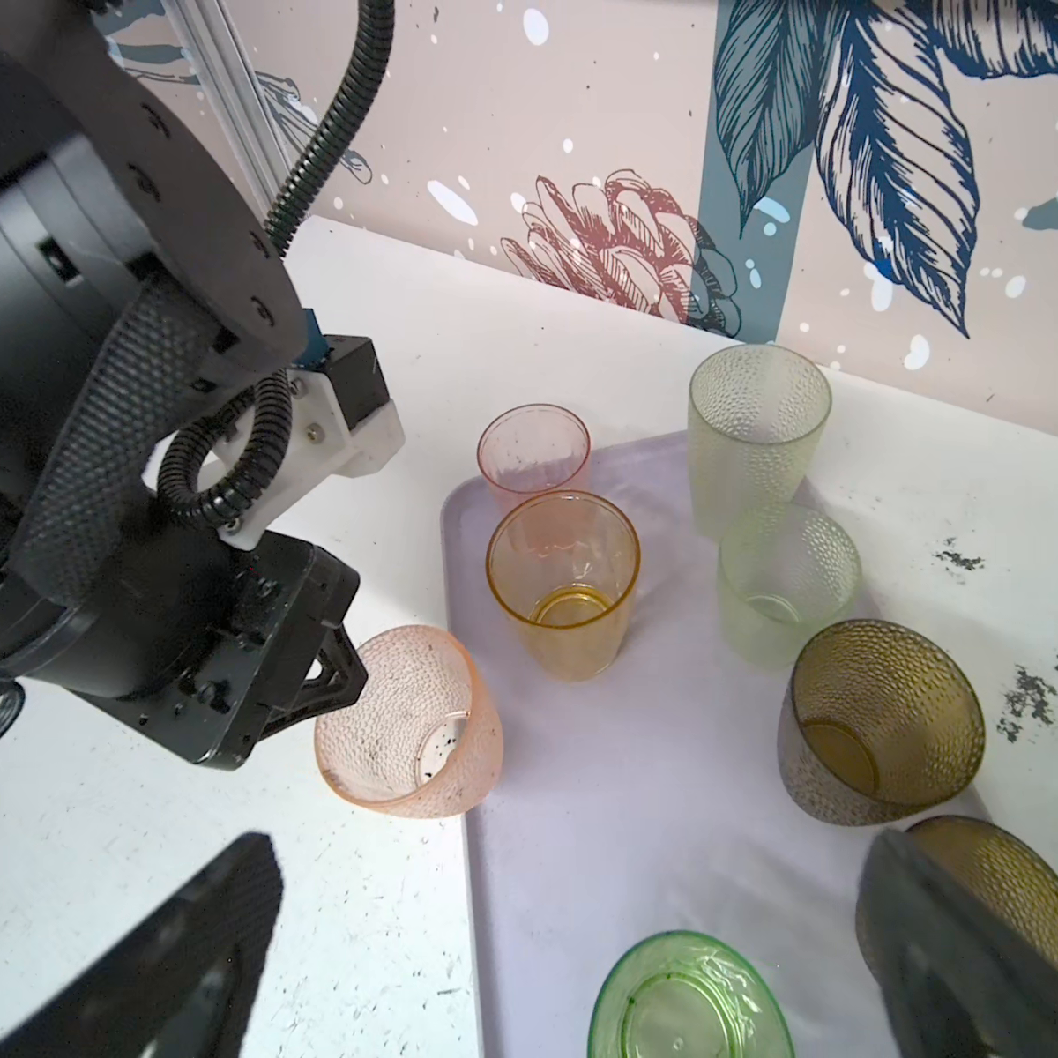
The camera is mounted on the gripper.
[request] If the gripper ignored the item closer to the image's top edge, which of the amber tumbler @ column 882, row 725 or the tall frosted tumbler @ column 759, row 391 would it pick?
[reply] The amber tumbler.
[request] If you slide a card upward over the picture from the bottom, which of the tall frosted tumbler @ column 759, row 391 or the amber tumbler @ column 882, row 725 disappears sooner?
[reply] The amber tumbler.
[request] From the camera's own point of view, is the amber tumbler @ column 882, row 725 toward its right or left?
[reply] Right.
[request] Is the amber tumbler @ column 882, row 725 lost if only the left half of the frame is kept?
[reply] Yes.
